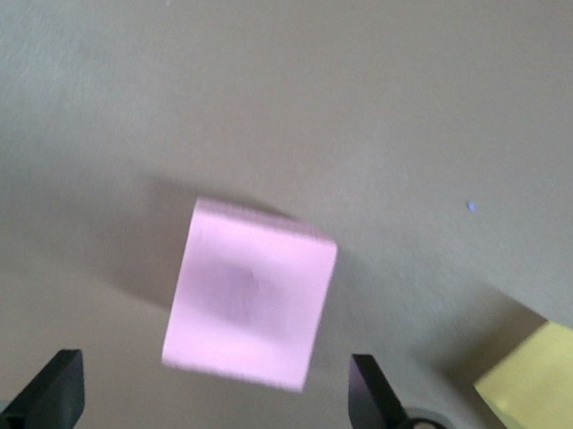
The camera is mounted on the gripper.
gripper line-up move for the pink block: right by 15 millimetres / up by 35 millimetres
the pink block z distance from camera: 180 millimetres
